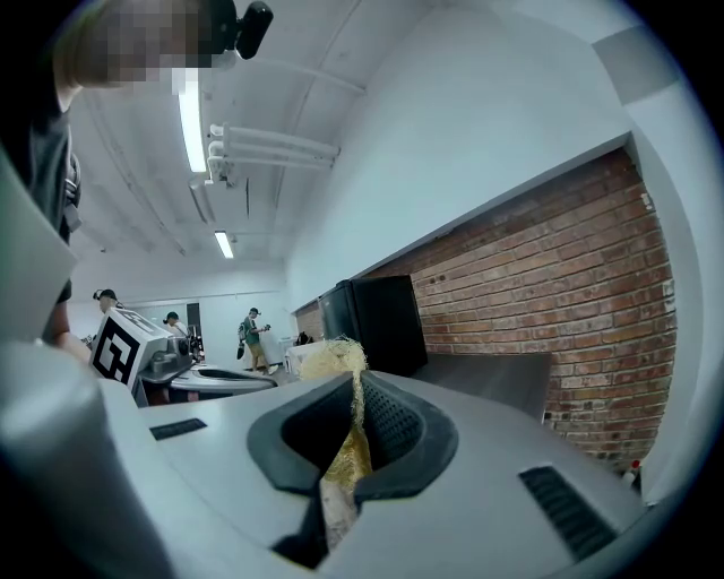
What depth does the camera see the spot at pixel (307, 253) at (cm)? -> 260 cm
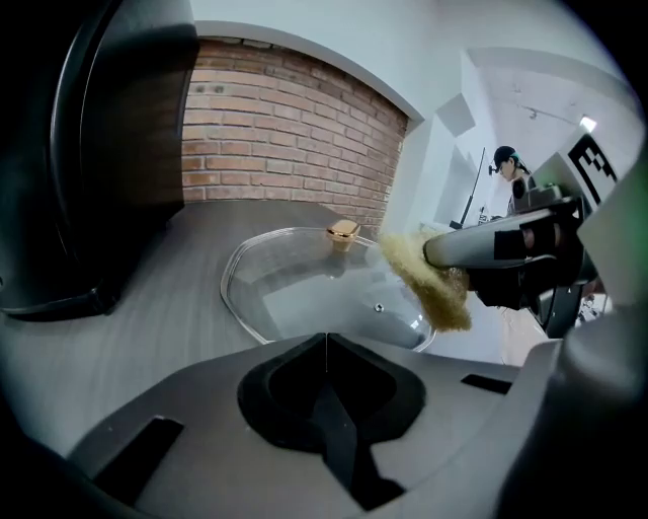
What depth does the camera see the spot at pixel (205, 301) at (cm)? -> 14 cm
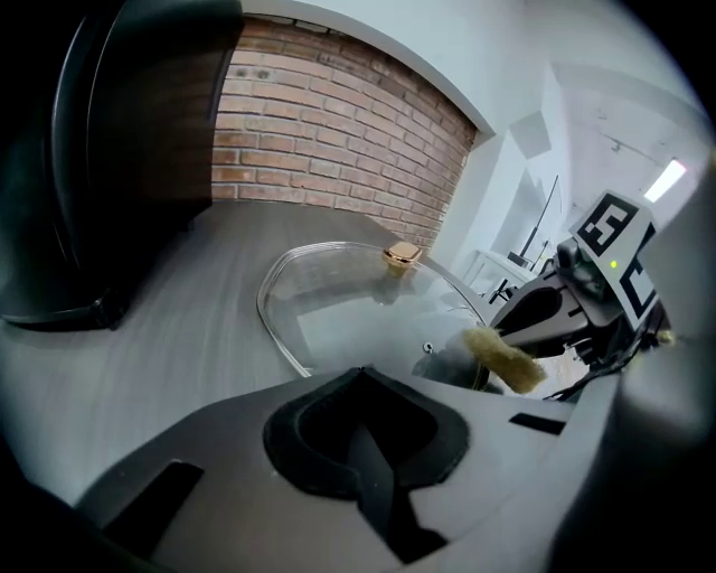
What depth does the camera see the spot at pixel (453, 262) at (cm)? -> 96 cm
